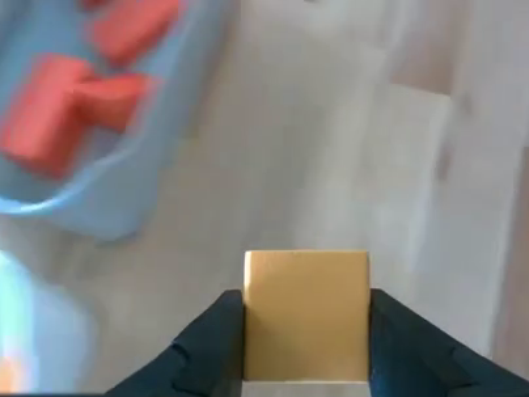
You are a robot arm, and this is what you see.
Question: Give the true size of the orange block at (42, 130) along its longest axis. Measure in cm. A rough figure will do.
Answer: 6 cm

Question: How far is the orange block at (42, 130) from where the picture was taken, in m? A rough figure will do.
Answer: 0.21 m

